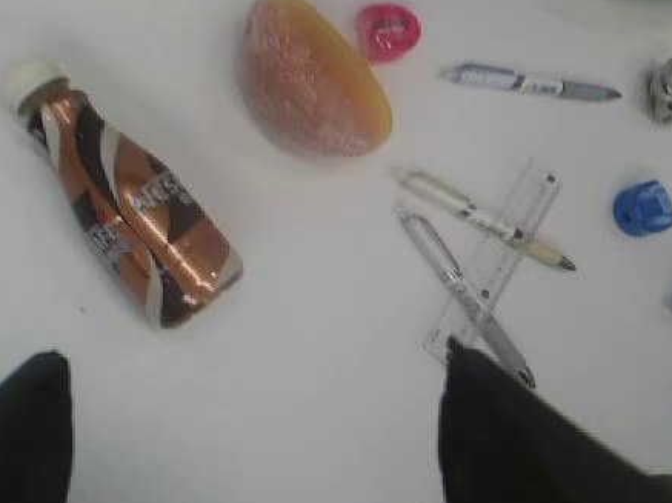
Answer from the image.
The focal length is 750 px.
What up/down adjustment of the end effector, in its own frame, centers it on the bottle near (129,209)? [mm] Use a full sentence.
The up/down offset of the bottle near (129,209) from the tool axis, in the tool frame, is 66 millimeters down.
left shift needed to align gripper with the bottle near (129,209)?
yes
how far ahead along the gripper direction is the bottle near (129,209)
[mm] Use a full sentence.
Counting only the direction the gripper points, the bottle near (129,209) is ahead of the jaw tips by 253 millimeters.
